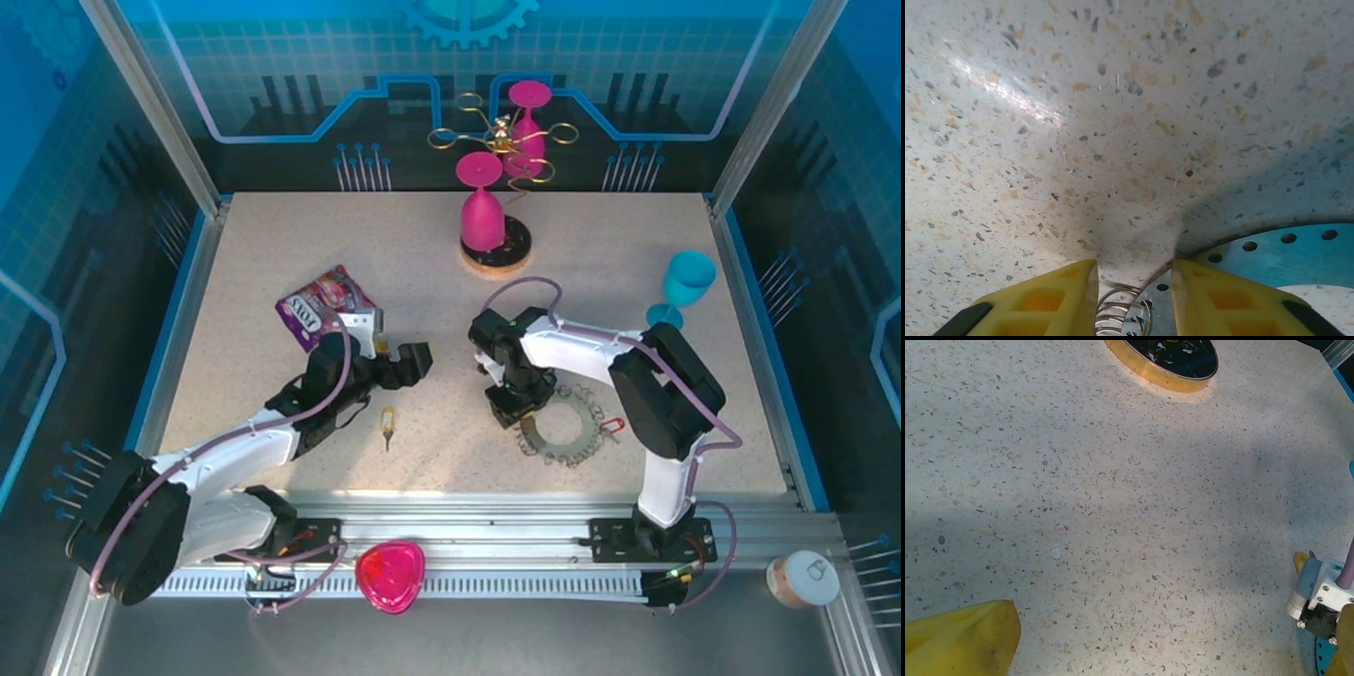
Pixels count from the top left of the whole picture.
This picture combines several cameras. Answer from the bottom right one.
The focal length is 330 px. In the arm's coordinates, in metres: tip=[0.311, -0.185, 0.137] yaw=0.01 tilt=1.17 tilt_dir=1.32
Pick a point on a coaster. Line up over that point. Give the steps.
Coaster: pixel (1160, 343)
Spot straight below the gripper: (1061, 672)
Error right in the picture: about 0.033 m
Error up in the picture: about 0.333 m
Picture right, in the arm's axes = (cos(yaw), sin(yaw)) = (cos(0.01), sin(0.01)) = (1.000, 0.010)
Picture up, in the arm's axes = (-sin(yaw), cos(yaw)) = (-0.010, 1.000)
Move = error right * picture right + error up * picture up = 0.033 * (1.000, 0.010) + 0.333 * (-0.010, 1.000) = (0.030, 0.333) m
Goal = tip + move = (0.311, -0.185) + (0.030, 0.333) = (0.341, 0.148) m
Distance to move = sqrt(0.030^2 + 0.333^2) = 0.334 m
Already lined up (within 0.02 m)? 0.334 >= 0.02, so no
